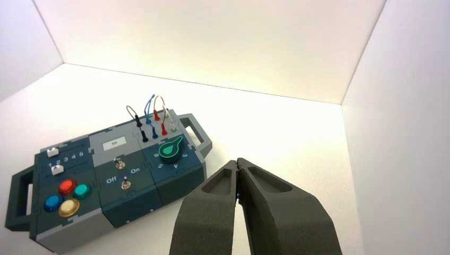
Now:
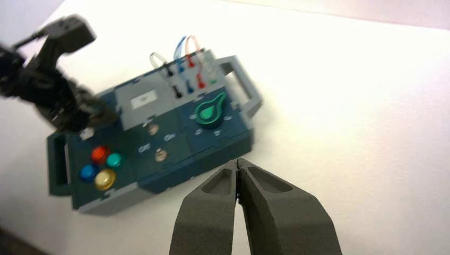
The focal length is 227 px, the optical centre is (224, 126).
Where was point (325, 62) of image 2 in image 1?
[261, 122]
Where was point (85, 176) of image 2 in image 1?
[49, 205]
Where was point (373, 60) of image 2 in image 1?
[294, 121]
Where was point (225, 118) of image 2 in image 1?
[183, 155]
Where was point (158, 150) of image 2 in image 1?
[124, 180]
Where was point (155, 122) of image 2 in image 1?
[123, 160]
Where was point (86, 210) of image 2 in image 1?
[46, 236]
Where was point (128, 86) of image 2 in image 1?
[102, 133]
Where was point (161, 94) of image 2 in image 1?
[130, 139]
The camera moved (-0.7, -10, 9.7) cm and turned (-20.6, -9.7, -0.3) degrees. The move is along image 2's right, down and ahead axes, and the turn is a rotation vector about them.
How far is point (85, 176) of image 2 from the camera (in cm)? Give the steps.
Same point in image 1: (49, 205)
Lens distortion: small
Without the rotation = (49, 205) rotated by (20.6, 9.7, 0.3) degrees = (110, 116)
Disparity in y = 116 − 176 = -60 px
Pixels from centre = 116 − 126 = -10 px
Depth = (focal length × move down − pixels from centre × move ahead) ÷ disparity = (227 × (-10) − (-10) × 9.7) ÷ (-60) = (-2270 − (-97)) ÷ (-60) = -2173 ÷ (-60) = 36.2 cm
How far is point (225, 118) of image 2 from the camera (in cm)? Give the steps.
Same point in image 1: (183, 155)
Lens distortion: small
Without the rotation = (183, 155) rotated by (20.6, 9.7, 0.3) degrees = (222, 72)
Disparity in y = 72 − 118 = -46 px
Pixels from centre = 72 − 126 = -54 px
Depth = (focal length × move down − pixels from centre × move ahead) ÷ disparity = (227 × (-10) − (-54) × 9.7) ÷ (-46) = (-2270 − (-523.8)) ÷ (-46) = -1746.2 ÷ (-46) = 38.0 cm
